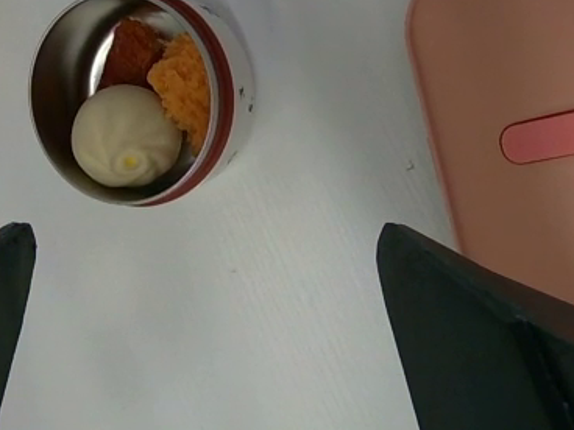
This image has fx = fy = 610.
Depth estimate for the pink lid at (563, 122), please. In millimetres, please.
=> 289mm.
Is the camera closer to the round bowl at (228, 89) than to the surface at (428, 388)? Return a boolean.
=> False
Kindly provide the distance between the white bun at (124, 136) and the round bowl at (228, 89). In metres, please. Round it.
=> 0.06m.
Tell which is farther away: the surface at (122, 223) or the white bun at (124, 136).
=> The surface at (122, 223).
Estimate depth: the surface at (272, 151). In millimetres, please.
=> 339mm.
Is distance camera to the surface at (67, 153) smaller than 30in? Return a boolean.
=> True
